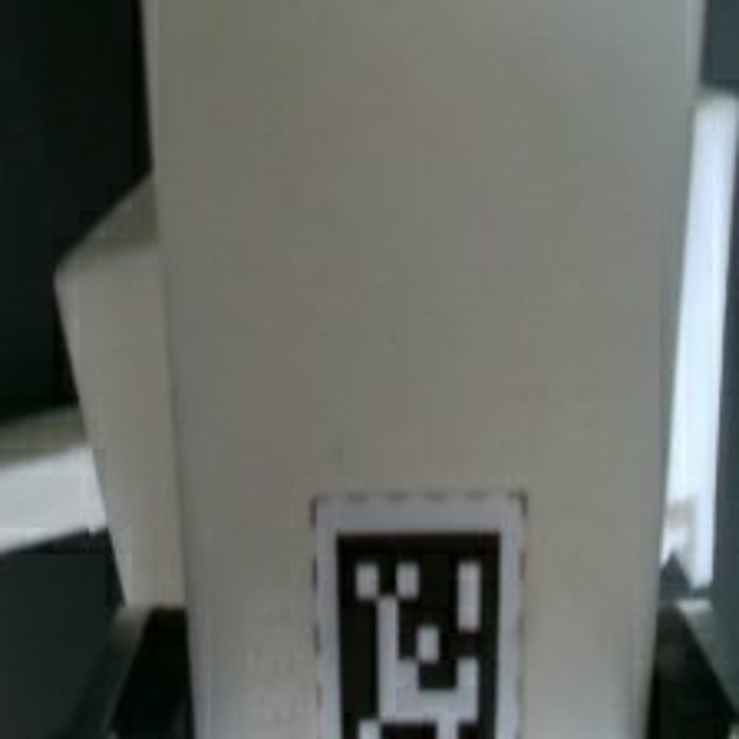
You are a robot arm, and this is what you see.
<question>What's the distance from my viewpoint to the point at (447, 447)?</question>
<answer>7 cm</answer>
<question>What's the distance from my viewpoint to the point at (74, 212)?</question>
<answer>22 cm</answer>
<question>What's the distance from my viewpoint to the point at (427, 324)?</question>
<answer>7 cm</answer>
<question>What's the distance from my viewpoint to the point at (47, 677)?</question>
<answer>27 cm</answer>
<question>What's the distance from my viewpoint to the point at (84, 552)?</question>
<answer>25 cm</answer>
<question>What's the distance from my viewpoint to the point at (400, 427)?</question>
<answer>7 cm</answer>
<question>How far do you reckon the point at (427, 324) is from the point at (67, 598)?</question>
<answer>26 cm</answer>
